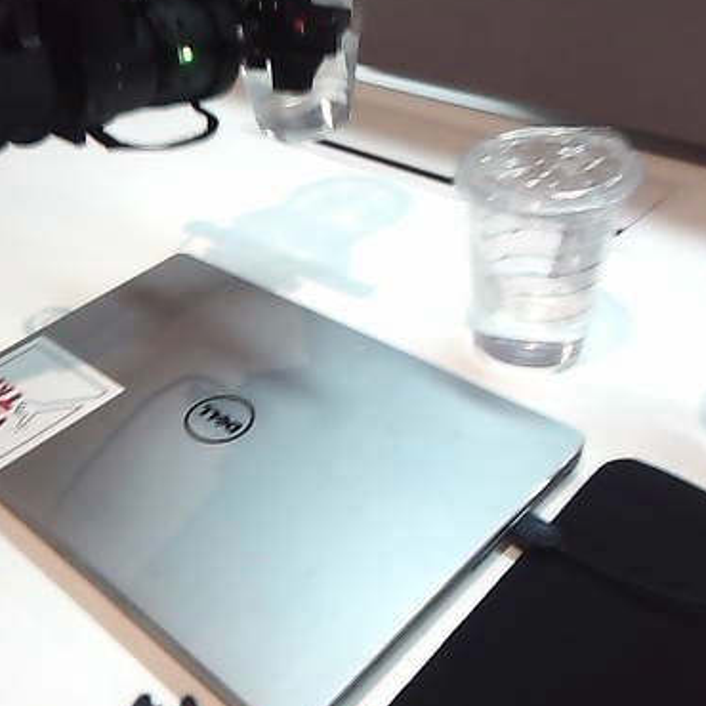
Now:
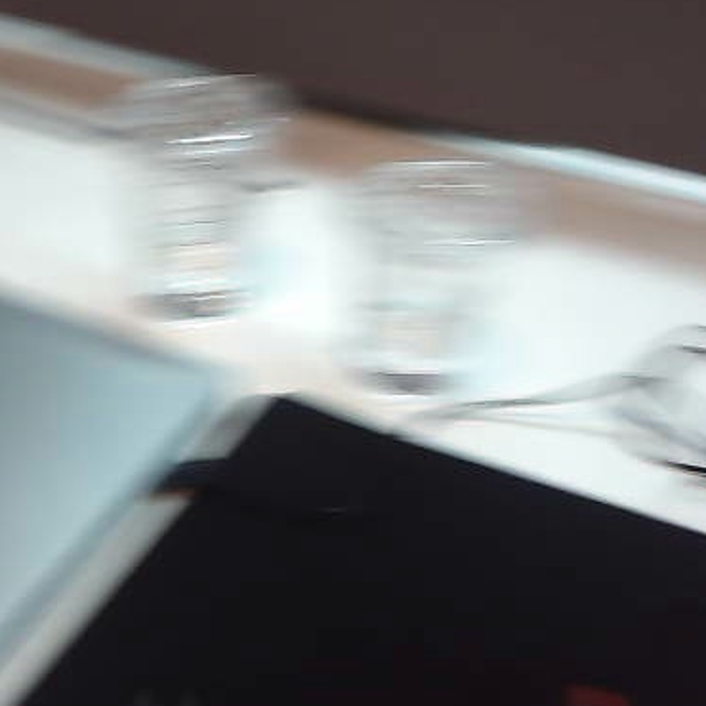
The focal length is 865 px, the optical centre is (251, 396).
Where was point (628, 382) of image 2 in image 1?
out of view
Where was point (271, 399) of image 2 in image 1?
[625, 465]
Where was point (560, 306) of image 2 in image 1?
out of view
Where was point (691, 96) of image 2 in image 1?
out of view
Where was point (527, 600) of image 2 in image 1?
out of view
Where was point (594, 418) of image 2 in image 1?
out of view
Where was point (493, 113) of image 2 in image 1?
out of view
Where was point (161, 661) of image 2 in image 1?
out of view
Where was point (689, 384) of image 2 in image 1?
out of view
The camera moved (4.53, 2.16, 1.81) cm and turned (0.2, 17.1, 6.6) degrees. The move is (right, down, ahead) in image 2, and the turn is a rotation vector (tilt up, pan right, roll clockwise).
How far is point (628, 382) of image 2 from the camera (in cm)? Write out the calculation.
Match in image 1: out of view, so can't triangulate
Depth ~ 49.7 cm
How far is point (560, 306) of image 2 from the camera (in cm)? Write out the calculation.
Match in image 1: out of view, so can't triangulate
Depth ~ 55.3 cm
